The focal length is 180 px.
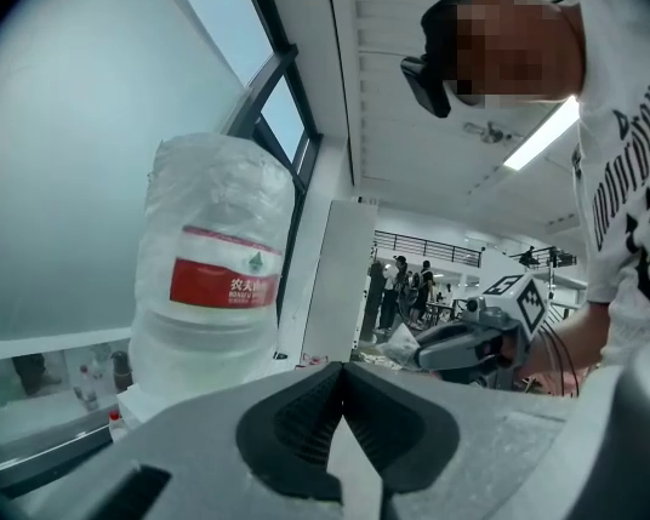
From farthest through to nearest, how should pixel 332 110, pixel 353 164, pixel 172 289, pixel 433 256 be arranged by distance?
pixel 433 256 → pixel 353 164 → pixel 332 110 → pixel 172 289

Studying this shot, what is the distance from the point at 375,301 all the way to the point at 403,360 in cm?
327.6

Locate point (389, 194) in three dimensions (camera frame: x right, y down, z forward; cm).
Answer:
(108.9, -113.6, 294.4)

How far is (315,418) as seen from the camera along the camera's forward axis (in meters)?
0.069

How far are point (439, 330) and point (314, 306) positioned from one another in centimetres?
139.7

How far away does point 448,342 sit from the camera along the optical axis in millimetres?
169

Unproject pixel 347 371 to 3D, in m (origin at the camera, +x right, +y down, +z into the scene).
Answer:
(0.012, 0.062, 0.090)

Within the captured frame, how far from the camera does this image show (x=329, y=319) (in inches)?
59.50

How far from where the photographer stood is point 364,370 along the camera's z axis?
0.289ft

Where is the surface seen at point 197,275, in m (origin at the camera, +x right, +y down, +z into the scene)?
(-0.169, 0.018, 0.218)

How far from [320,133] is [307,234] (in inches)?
45.74

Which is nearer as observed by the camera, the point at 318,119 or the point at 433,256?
the point at 318,119

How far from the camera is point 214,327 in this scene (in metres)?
0.229

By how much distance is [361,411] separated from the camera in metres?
0.074

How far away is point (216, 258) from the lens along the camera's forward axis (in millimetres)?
230

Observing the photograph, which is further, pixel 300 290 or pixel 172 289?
pixel 300 290

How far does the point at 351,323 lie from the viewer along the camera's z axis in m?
1.470

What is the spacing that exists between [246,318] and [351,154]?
2.437 m

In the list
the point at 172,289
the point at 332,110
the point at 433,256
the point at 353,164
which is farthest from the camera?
the point at 433,256

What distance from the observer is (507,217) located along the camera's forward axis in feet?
7.841

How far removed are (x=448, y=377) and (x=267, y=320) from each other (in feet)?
0.967

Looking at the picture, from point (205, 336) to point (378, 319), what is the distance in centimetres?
348.2

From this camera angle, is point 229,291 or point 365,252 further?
point 365,252
